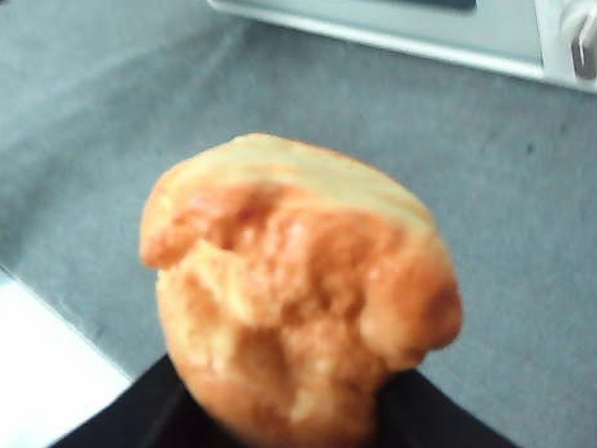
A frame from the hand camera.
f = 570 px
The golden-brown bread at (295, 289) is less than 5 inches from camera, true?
Yep
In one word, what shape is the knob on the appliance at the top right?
Round
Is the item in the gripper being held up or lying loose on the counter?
Held in the gripper
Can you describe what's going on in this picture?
A gripper with dark fingers is holding a lumpy, golden-brown piece of what looks like bread close to the camera. Behind it is a grey surface, with part of a silvery appliance with a knob along the top edge and a bright white area at the lower left.
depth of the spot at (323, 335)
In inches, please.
Around 3.2 inches
